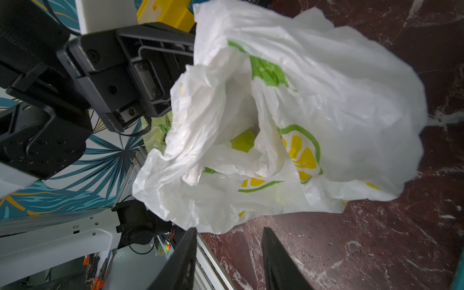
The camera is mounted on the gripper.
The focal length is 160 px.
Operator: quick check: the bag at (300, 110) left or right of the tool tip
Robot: right
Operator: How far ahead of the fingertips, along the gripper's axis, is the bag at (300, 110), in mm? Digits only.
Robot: 20
